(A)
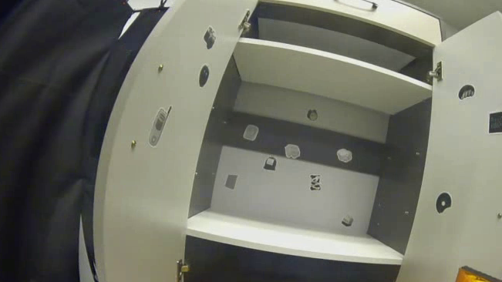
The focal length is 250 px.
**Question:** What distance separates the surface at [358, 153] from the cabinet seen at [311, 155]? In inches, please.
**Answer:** ~5.9 inches.

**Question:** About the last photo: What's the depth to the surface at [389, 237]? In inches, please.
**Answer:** ~20.0 inches.

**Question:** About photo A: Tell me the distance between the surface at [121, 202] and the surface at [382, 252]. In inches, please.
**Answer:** ~20.6 inches.

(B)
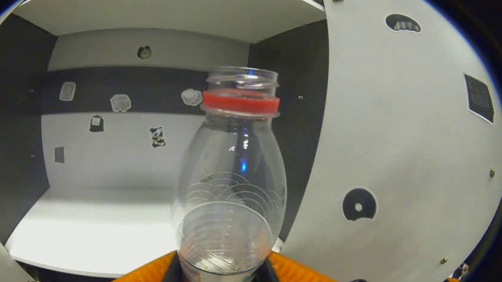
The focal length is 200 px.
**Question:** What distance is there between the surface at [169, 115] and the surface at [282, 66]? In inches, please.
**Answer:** ~10.8 inches.

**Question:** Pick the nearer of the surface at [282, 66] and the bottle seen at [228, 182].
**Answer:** The bottle seen at [228, 182].

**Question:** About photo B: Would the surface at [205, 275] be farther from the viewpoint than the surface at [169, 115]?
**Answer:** Nope.

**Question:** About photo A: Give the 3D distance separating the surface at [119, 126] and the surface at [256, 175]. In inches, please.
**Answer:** ~21.9 inches.

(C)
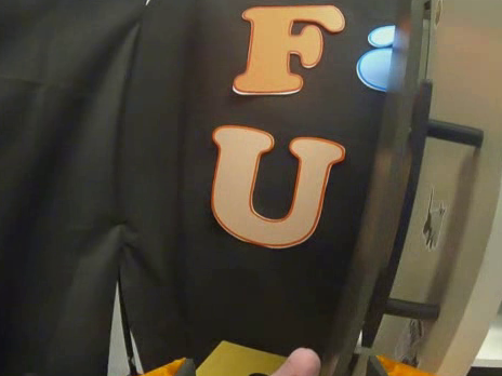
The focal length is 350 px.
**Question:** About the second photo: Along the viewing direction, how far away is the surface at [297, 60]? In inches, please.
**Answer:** ~11.8 inches.

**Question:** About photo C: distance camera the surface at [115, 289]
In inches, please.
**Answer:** ~31.0 inches.

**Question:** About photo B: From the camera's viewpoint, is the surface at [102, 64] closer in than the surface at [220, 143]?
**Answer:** Nope.

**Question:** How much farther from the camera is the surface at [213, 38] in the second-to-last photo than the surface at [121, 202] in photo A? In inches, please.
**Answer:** 7.2 inches.

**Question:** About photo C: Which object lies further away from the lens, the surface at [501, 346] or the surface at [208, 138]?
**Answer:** The surface at [208, 138].

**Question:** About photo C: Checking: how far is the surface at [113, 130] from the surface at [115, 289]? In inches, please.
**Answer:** ~17.4 inches.

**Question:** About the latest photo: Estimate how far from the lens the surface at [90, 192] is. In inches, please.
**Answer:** ~29.0 inches.

